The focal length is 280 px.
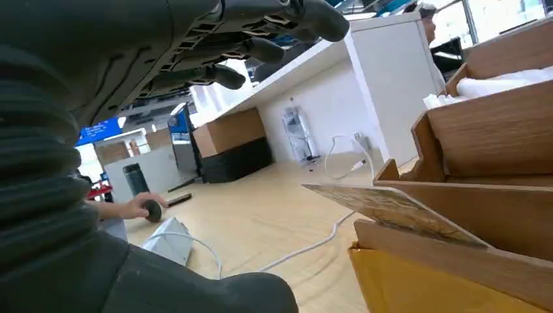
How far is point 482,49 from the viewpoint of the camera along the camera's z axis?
20.0 cm

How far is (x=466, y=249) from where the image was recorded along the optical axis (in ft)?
0.335

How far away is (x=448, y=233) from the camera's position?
10.4 cm

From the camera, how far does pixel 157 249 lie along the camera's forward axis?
12.47 inches

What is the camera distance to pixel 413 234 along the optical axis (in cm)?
12.1

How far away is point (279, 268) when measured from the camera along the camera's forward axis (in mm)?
268
